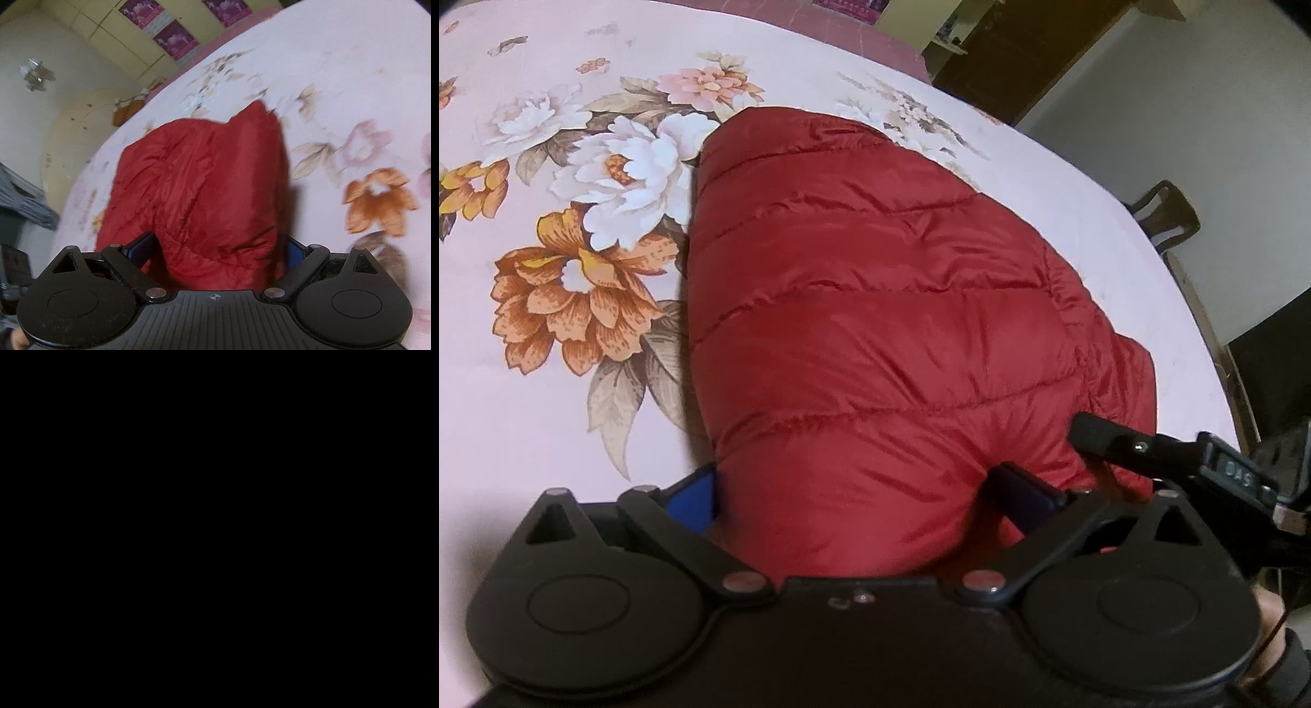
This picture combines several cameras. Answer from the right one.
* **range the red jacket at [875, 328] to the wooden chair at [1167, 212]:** 239.8 cm.
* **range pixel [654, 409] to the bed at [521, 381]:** 5.9 cm.
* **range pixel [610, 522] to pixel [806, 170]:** 14.8 cm.
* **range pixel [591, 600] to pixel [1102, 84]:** 339.0 cm.
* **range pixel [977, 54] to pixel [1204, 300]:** 214.0 cm.
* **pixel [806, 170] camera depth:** 15.5 cm.
